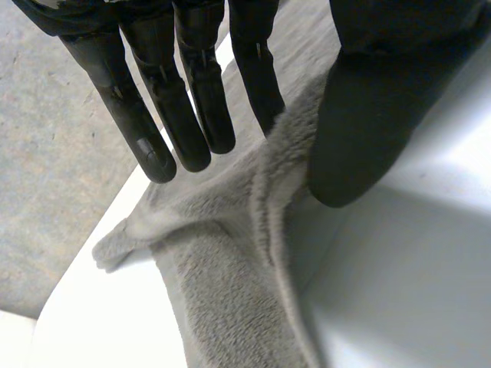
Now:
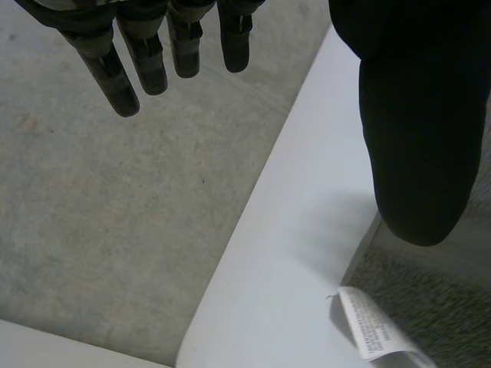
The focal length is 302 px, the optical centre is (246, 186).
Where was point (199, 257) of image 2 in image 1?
[80, 211]
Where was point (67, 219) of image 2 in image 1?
out of view
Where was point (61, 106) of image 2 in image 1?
out of view
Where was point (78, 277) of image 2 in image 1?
out of view
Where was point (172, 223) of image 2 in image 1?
[52, 172]
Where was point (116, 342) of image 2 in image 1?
out of view
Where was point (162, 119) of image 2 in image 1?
[51, 60]
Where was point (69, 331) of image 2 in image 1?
out of view
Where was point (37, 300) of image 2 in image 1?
out of view
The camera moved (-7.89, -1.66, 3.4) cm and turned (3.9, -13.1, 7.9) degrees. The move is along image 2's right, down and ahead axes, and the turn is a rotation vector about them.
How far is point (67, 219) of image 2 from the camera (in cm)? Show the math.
In image 1: out of view, so can't triangulate
Depth ≈ 53.2 cm
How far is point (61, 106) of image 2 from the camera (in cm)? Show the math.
In image 1: out of view, so can't triangulate
Depth ≈ 51.9 cm
